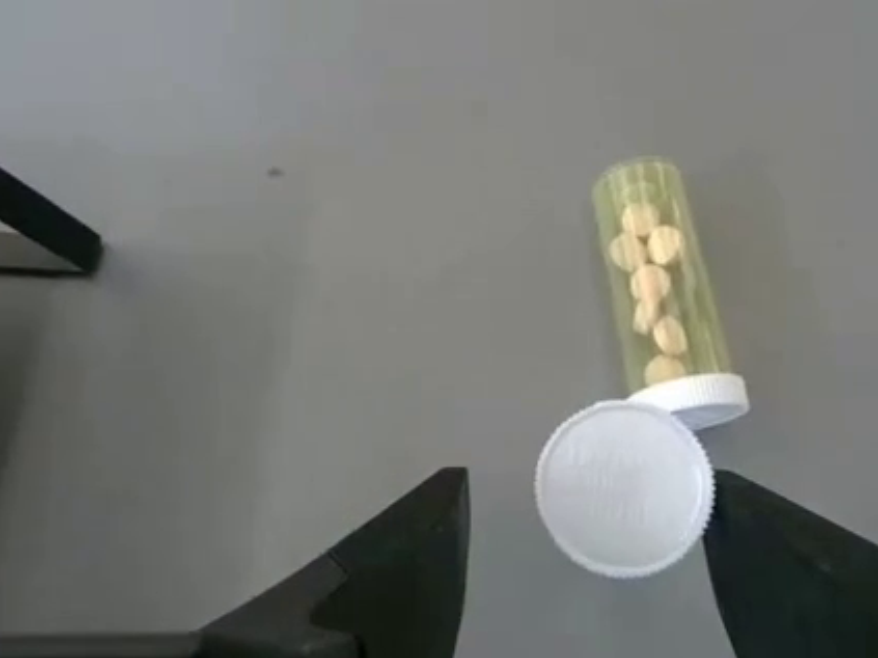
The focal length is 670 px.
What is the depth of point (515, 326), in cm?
16.8
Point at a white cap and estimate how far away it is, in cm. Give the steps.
Location: (625, 478)
Endpoints: (563, 550), (684, 428)
Span in pixels = √((684 - 563)² + (550 - 428)²) = 172 px
True span ≈ 2.4 cm
Depth = focal length × true span / span in pixels = 670 × 2.4 / 172 = 9.3 cm
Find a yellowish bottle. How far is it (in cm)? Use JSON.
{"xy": [683, 380], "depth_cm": 14.2}
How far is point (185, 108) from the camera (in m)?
0.190
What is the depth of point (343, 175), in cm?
18.2
